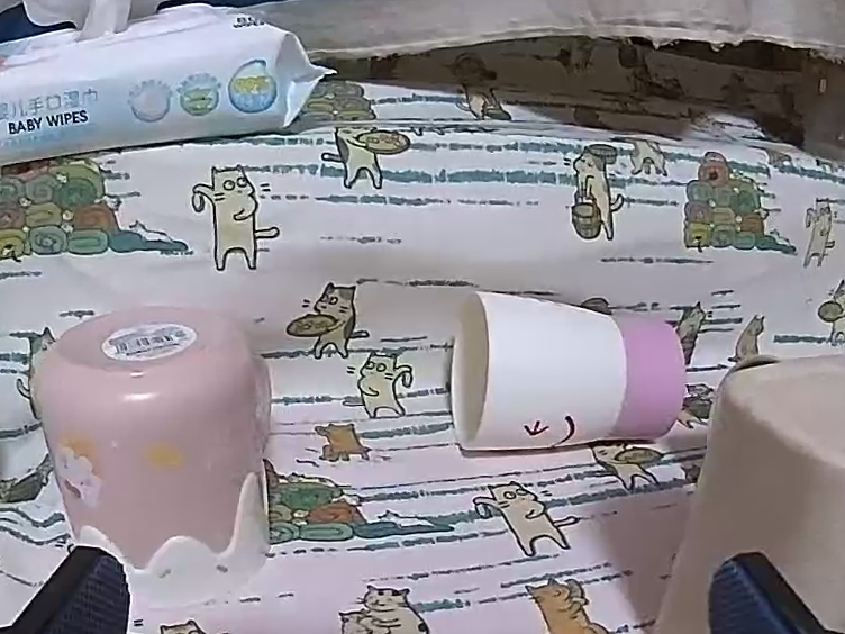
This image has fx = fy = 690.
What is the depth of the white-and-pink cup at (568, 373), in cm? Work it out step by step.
Real size ≈ 7.0 cm
Edge pixels: (568, 304), (568, 447)
Size in pixels = 447 - 304 = 143 px
Distance = focal length × real size / size in pixels = 690 × 7.0 / 143 = 33.8 cm
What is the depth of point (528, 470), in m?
0.332
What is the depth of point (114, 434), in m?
0.204
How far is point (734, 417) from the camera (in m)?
0.172
